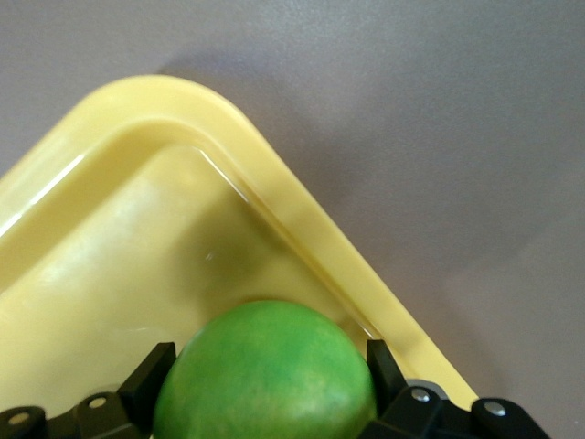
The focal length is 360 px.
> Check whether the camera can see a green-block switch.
No.
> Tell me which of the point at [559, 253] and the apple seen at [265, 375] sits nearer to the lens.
The apple seen at [265, 375] is in front.
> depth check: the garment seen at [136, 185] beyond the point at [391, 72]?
The camera can't see the garment from here.
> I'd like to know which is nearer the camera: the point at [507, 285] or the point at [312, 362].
the point at [312, 362]
